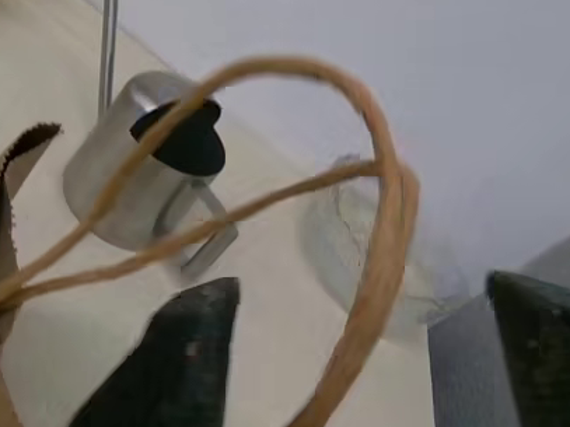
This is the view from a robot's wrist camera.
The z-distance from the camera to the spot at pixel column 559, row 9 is 51 centimeters.
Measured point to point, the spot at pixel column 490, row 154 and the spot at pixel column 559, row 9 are 15 centimeters apart.
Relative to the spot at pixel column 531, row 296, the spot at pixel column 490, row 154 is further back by 51 centimeters.
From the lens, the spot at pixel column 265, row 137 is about 56 centimeters away.
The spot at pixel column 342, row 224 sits 53 centimeters from the camera.
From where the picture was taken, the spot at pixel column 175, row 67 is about 53 centimeters away.
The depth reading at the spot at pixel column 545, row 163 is 60 centimeters.
